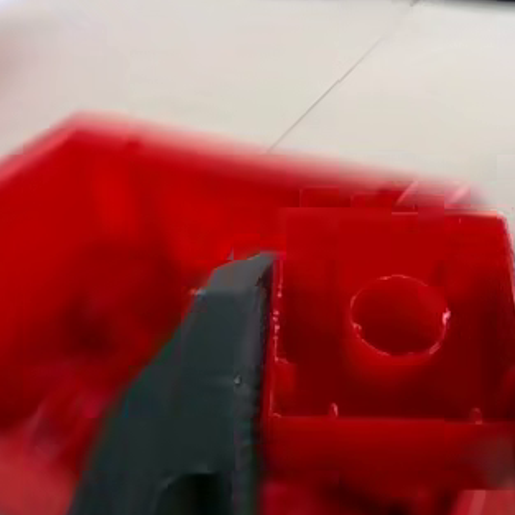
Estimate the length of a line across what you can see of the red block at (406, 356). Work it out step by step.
Actual size: about 3.6 cm
Edges: (406, 213), (406, 487)
Size in pixels = 487 - 213 = 274 px
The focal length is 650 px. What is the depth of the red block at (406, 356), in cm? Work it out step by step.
Distance = focal length * actual size / size in pixels = 650 * 3.6 / 274 = 8.5 cm
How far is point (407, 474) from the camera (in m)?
0.08
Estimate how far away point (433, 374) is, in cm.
8.7
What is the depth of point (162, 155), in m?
0.22
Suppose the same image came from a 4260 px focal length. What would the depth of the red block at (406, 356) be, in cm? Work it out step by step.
Distance = focal length * actual size / size in pixels = 4260 * 3.6 / 274 = 56.0 cm
